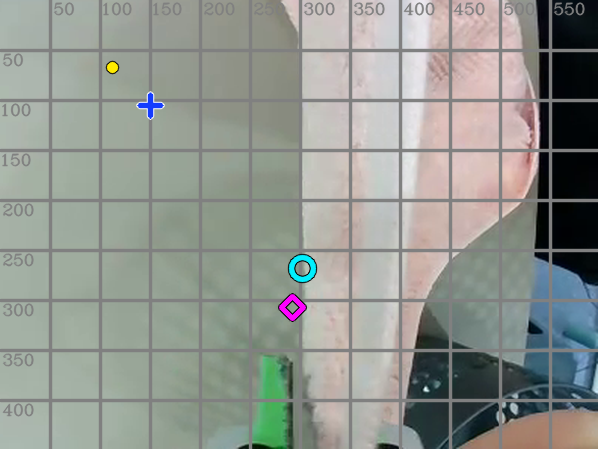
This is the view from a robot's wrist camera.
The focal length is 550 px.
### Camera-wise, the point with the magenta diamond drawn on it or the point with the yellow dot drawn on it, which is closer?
The point with the yellow dot drawn on it.

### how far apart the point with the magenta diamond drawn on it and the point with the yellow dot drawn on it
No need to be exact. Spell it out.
Twenty-seven centimetres.

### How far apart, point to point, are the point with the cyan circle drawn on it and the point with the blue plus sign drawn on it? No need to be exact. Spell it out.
Twenty centimetres.

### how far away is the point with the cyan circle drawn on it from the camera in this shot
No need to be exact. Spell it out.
Fifty centimetres.

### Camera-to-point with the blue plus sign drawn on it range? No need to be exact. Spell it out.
Forty-four centimetres.

